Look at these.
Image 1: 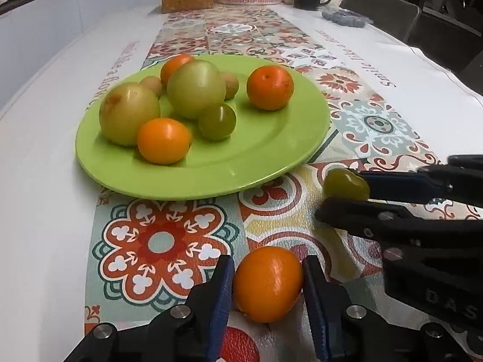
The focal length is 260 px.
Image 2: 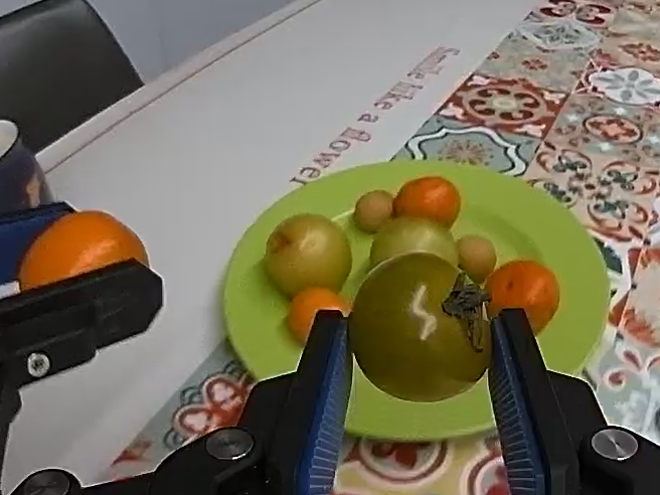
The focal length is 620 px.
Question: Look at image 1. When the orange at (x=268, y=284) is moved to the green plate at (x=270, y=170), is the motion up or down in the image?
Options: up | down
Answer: up

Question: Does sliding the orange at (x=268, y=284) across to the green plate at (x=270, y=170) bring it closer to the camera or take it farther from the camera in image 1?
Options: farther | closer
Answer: farther

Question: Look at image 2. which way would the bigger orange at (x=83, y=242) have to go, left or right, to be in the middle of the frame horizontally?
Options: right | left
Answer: right

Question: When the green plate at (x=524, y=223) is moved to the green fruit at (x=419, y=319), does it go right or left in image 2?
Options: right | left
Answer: left

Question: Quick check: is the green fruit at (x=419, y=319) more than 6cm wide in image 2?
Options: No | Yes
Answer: No

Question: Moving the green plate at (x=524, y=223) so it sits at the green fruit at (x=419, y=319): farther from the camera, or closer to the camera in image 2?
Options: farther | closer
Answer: closer

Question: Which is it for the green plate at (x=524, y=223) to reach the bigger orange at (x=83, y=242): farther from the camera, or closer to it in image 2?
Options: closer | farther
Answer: closer

